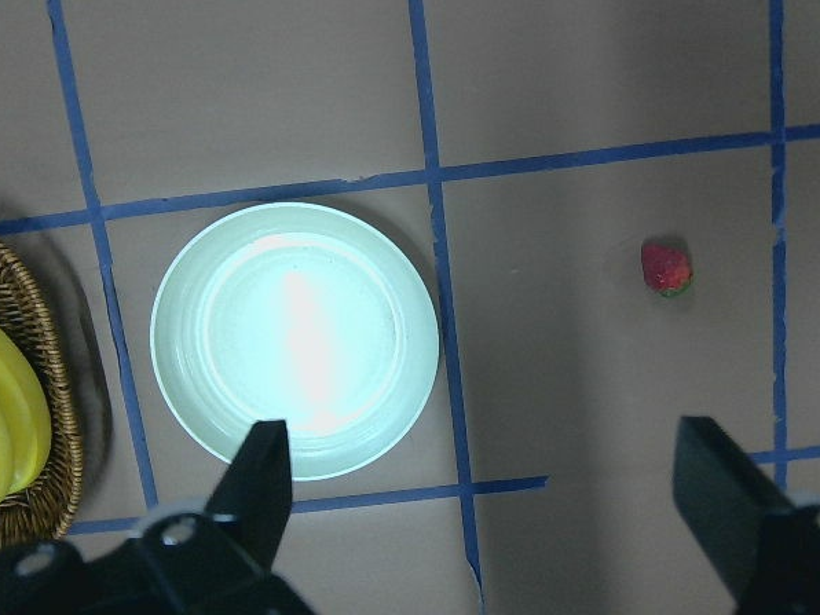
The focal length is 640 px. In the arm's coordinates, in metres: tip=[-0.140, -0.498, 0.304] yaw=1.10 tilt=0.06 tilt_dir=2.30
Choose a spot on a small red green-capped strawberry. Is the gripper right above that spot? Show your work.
Small red green-capped strawberry: pixel (666, 267)
Where the gripper would land: (451, 274)
Error right in the image ≈ 0.144 m
Error up in the image ≈ 0.007 m
Image right, in the arm's axes = (cos(yaw), sin(yaw)) = (cos(1.10), sin(1.10)) = (0.454, 0.891)
Image up, in the arm's axes = (-sin(yaw), cos(yaw)) = (-0.891, 0.454)
Move = error right × image right + error up × image up = 0.144 × (0.454, 0.891) + 0.007 × (-0.891, 0.454) = (0.059, 0.131) m
Goal = tip + move = (-0.140, -0.498) + (0.059, 0.131) = (-0.081, -0.367) m
Length of the move = √(0.059² + 0.131²) = 0.144 m
Lined up (within 0.02 m)? 0.144 ≥ 0.02, so no
